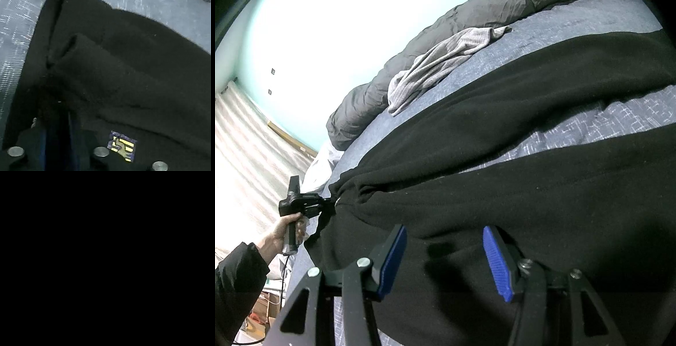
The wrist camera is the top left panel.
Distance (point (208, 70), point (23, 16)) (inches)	10
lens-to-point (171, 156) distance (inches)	7
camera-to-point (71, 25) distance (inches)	6
